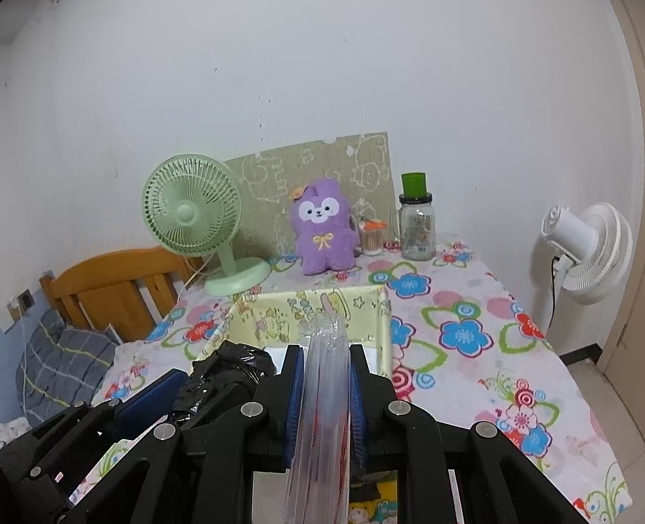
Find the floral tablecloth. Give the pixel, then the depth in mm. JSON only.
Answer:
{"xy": [463, 335], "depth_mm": 358}

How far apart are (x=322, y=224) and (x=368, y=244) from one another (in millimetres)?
124

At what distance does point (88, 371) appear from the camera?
65.3cm

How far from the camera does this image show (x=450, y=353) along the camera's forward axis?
335mm

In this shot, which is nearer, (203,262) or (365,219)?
(365,219)

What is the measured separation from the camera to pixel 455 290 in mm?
465

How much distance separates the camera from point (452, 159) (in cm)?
63.2

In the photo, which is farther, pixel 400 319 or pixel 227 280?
pixel 227 280

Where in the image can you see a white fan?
(593, 251)

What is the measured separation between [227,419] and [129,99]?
91.2 cm

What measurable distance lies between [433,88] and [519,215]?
0.42 metres

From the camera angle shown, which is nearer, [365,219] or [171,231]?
[171,231]

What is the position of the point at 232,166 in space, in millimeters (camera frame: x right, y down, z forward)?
(-231, -247, 679)

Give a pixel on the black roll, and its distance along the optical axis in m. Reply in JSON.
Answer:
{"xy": [219, 381], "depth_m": 0.126}

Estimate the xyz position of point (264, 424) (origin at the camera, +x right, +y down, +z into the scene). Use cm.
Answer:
(-1.7, 4.6, 7.1)

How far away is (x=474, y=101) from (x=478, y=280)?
1.516ft

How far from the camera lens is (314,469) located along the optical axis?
0.262 feet

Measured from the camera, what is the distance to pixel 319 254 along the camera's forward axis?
0.61 metres

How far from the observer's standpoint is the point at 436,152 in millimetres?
631

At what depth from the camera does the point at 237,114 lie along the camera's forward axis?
62.0 cm
